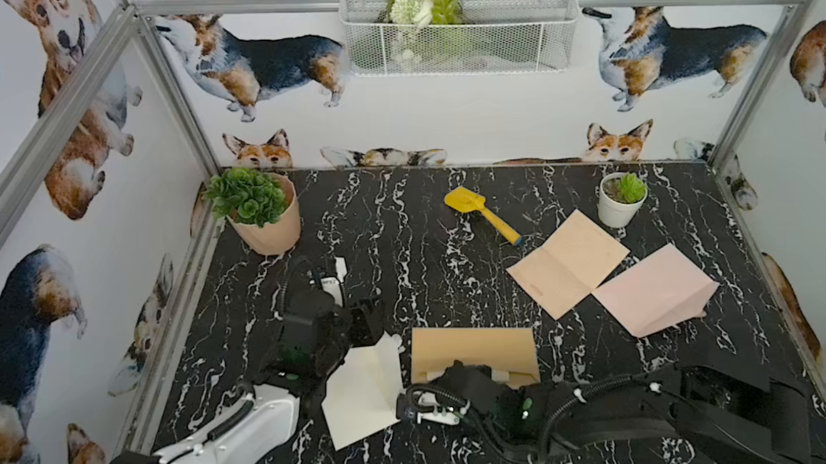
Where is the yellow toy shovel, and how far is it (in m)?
(465, 201), 1.151 m
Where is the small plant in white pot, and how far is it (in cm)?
(620, 194), 106.1 cm
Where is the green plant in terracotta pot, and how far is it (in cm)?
(261, 208), 96.0 cm
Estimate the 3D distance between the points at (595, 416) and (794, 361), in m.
0.59
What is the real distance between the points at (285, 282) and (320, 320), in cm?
39.9
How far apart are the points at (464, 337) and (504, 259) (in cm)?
19.8
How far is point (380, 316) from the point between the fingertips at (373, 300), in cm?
5.3
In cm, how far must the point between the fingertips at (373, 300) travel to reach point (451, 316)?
17.4
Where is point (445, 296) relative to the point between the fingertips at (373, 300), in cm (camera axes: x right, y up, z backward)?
12.0, -1.3, -12.9
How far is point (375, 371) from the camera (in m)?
0.94
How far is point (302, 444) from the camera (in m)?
0.85
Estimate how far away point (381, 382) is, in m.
0.91
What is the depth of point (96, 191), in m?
0.84
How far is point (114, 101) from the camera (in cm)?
89.3
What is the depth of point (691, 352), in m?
0.51
